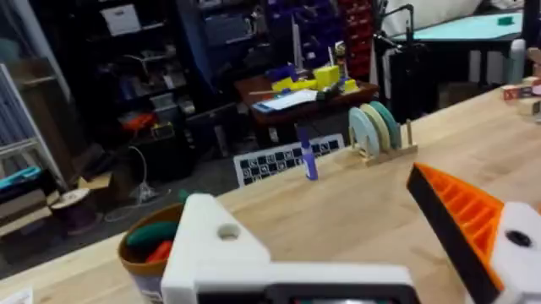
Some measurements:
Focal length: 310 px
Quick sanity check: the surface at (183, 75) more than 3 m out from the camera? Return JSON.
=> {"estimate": true}
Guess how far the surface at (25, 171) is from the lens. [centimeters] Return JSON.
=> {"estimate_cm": 303.0}
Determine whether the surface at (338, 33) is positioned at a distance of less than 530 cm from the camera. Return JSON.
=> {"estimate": true}
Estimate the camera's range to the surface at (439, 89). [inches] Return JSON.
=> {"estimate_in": 96.4}
